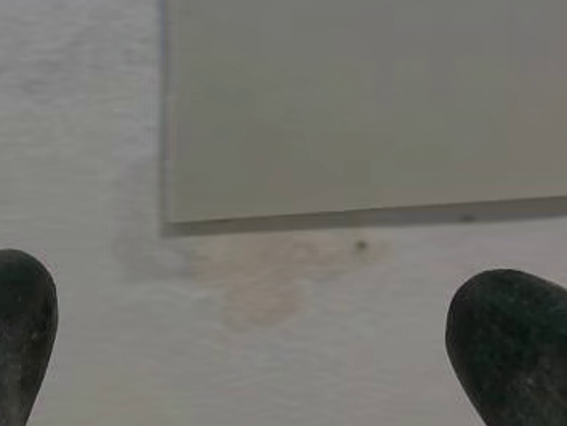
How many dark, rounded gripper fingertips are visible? There are two dark gripper fingertips, one on each side.
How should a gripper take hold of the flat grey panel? Grip it gently by an exposed edge, without pressing hard on its flat face.
Out of the spot at (463, 361) and the spot at (333, 128), which is closer in? Reply in plain English. Comparing the spot at (463, 361) and the spot at (333, 128), the smaller distance from the camera belongs to the spot at (463, 361).
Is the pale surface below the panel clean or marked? Marked with a discoloured patch
